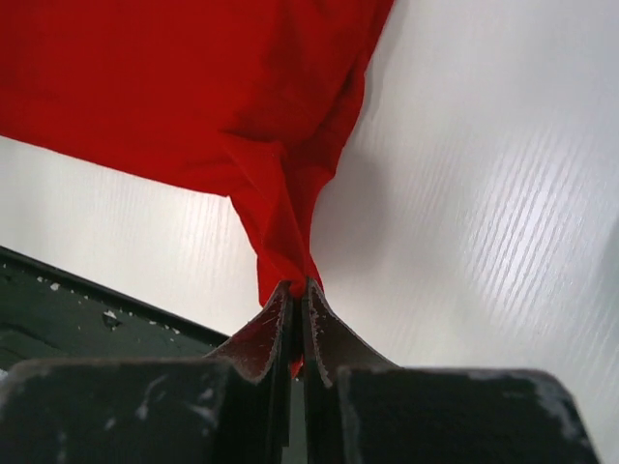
Estimate depth: pixel (547, 327). -> 220 millimetres
how far between pixel (321, 282) and pixel (155, 170) -> 147 millimetres
Determine whether pixel (229, 207) or pixel (431, 254) is closer to the camera. -> pixel (431, 254)
Check which of pixel (378, 225) and pixel (155, 170) is farther from the camera. -> pixel (155, 170)
What's the camera's distance to pixel (321, 282)? -> 253 millimetres
From the camera, how far is pixel (381, 293)? -> 247 millimetres
Could you work out the distance between pixel (378, 225) and pixel (431, 254)? -> 37 millimetres
